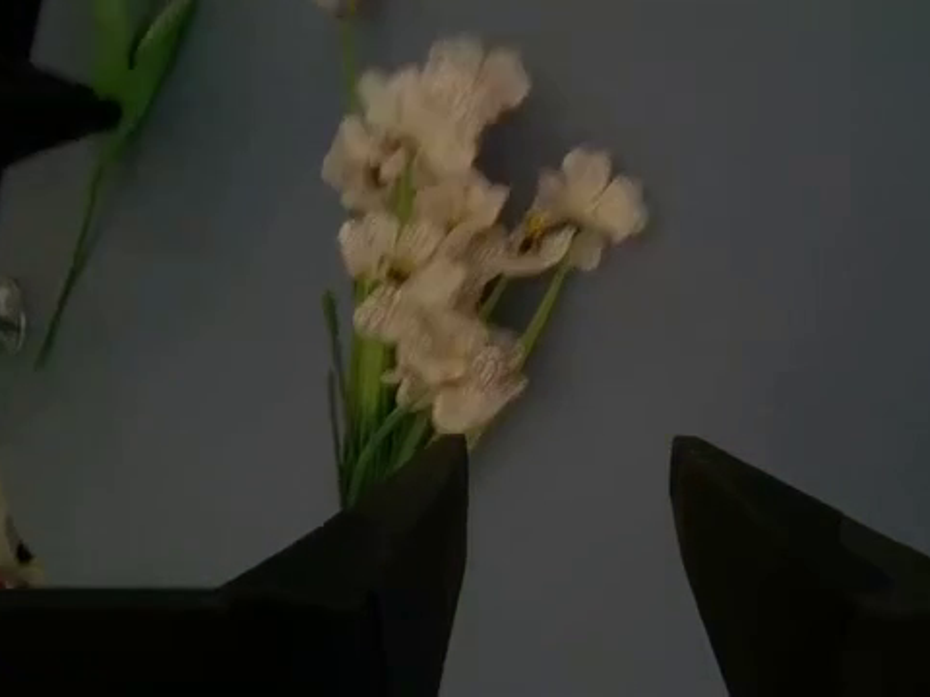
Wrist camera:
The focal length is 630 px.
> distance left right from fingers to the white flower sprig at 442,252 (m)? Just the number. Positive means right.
-0.031
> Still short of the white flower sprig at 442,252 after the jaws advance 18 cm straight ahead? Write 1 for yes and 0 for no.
0
